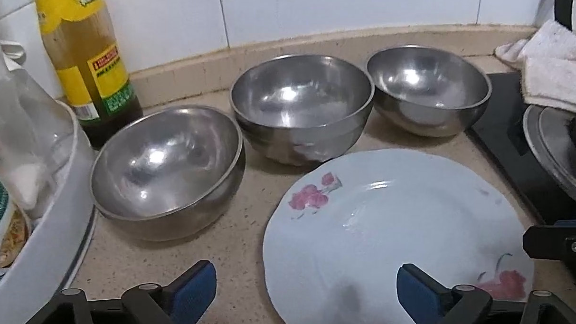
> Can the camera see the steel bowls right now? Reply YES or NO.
YES
